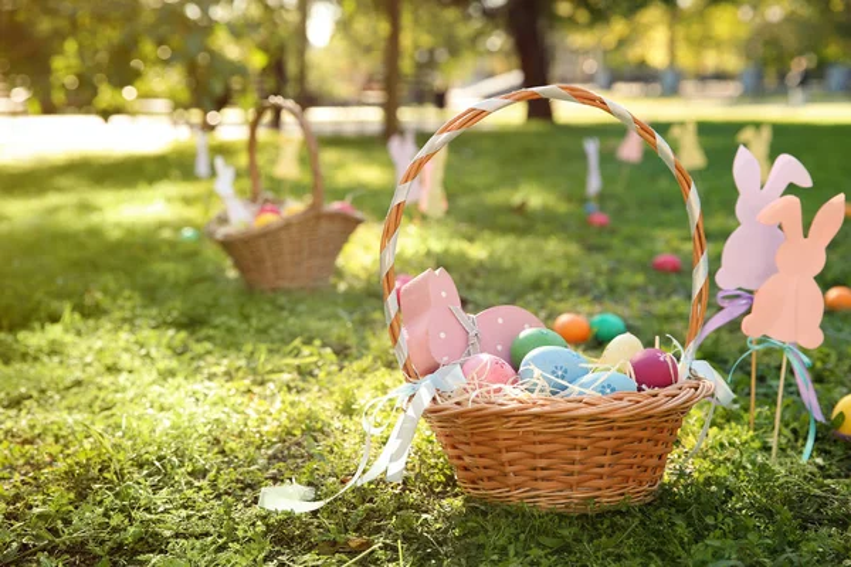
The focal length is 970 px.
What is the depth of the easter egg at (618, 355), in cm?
279.3
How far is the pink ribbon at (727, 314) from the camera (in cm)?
295.9
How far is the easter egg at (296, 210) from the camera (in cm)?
526.0
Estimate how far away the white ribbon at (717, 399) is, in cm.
259.4
